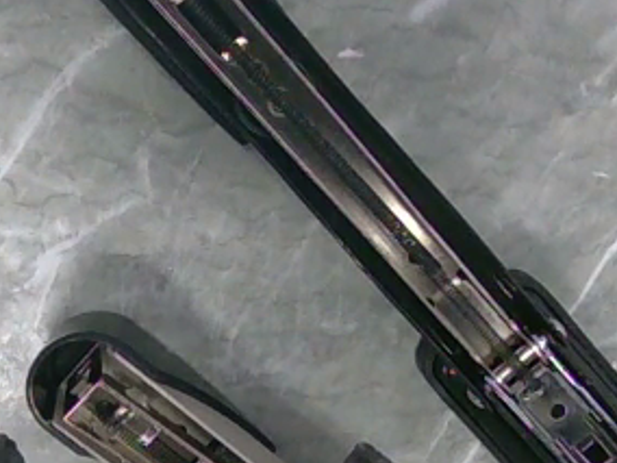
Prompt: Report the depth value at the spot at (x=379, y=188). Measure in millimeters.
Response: I'd say 204 millimeters.

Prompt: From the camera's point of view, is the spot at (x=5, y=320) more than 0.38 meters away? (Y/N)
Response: N

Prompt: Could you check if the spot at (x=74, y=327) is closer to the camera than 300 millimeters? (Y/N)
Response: Y

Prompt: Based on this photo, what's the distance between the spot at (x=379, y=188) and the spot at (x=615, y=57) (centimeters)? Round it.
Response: The distance is about 7 centimeters.

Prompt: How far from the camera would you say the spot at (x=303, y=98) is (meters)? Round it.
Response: Around 0.20 meters.

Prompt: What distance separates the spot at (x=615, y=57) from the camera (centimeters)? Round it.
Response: Close to 23 centimeters.

